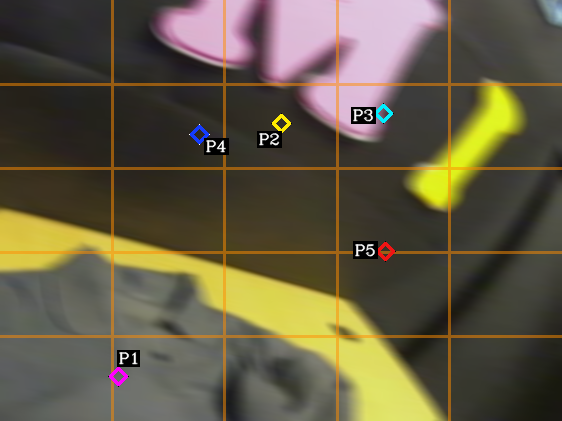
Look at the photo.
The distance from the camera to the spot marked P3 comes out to 26.1 inches.
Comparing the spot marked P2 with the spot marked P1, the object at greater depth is the spot marked P2.
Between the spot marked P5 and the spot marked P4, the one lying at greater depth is the spot marked P5.
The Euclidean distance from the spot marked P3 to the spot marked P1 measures 21.5 inches.
